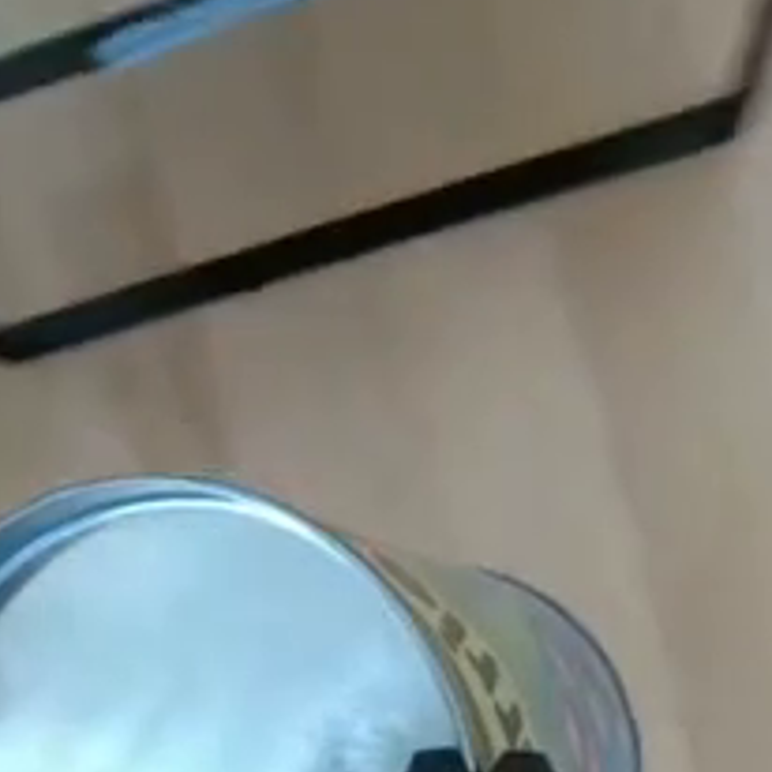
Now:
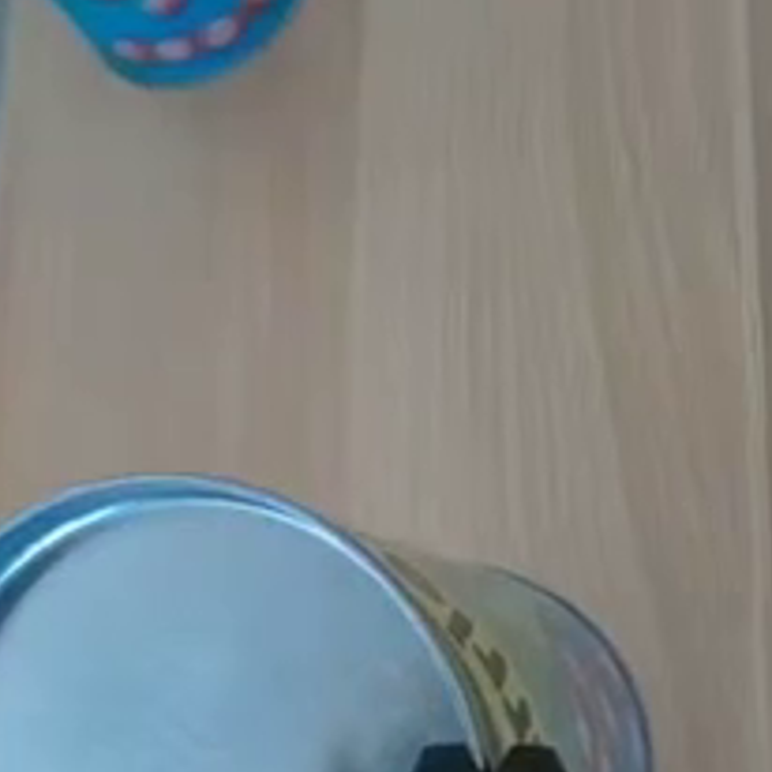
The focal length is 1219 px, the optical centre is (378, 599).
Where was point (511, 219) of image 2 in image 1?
out of view
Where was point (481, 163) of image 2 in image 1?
out of view
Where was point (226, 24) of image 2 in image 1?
out of view
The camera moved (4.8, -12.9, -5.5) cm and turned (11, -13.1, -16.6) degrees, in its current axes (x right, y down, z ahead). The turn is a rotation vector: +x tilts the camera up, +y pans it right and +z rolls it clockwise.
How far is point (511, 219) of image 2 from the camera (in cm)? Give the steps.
In image 1: out of view, so can't triangulate
Depth by eye: about 26.2 cm
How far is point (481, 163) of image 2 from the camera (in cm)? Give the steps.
In image 1: out of view, so can't triangulate
Depth by eye: about 26.8 cm
